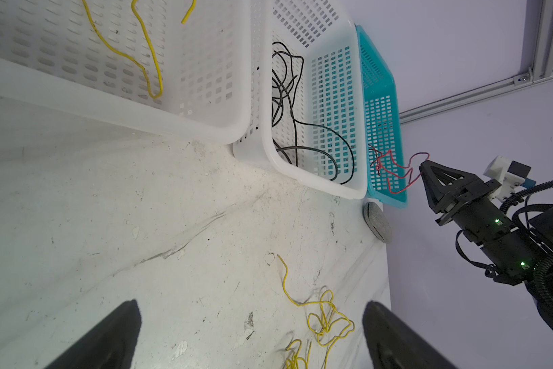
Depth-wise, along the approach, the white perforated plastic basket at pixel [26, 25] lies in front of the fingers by 16.8 centimetres.
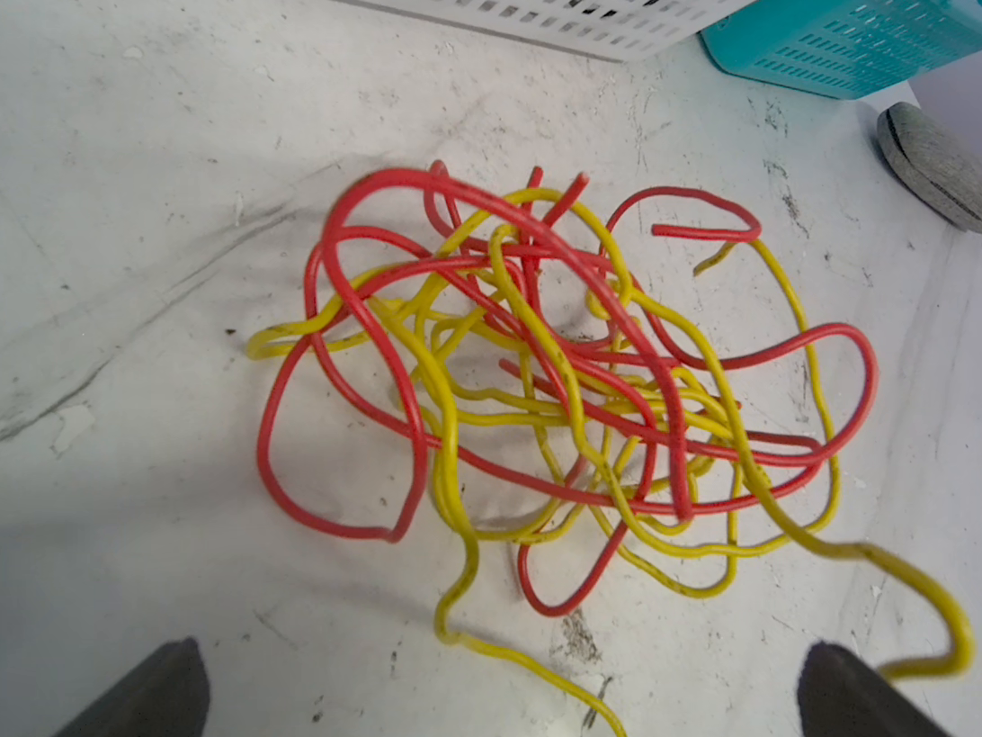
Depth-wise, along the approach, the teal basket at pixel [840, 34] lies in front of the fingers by 31.1 centimetres.
